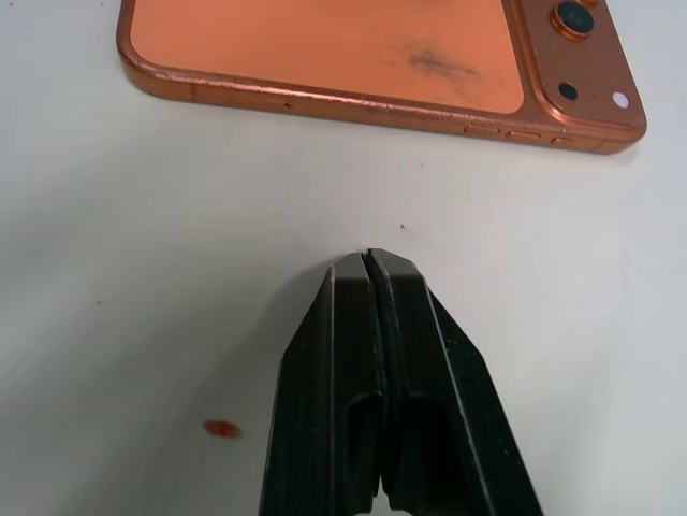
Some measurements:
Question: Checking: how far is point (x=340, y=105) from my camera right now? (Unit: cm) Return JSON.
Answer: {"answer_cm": 11.0}

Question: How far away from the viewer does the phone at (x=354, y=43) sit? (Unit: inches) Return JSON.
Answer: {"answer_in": 4.6}

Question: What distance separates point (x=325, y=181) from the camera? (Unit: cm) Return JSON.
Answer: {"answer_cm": 10.8}

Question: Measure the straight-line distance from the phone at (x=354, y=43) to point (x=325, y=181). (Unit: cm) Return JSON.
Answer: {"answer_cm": 4.1}

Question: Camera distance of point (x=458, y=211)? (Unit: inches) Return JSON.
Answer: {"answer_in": 4.5}

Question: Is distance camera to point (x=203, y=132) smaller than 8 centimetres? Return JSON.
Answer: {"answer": false}

